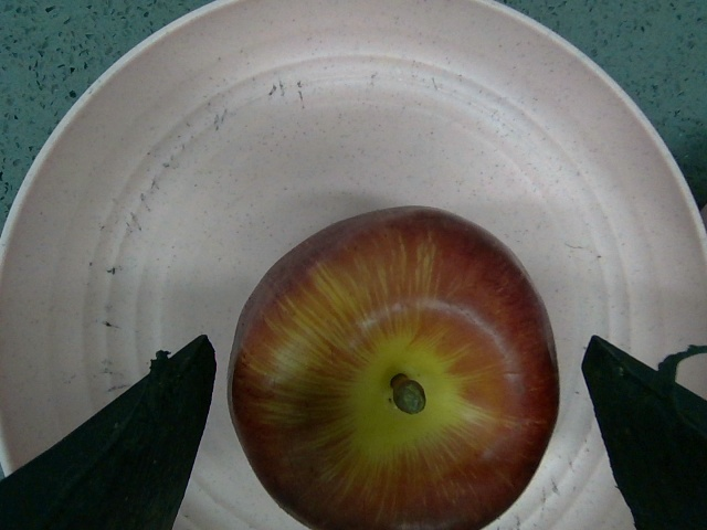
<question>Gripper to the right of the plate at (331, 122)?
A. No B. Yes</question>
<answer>B. Yes</answer>
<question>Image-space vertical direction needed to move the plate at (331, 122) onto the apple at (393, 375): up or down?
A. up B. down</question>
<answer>B. down</answer>
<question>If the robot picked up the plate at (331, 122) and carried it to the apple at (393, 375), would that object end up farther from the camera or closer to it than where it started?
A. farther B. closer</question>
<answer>B. closer</answer>
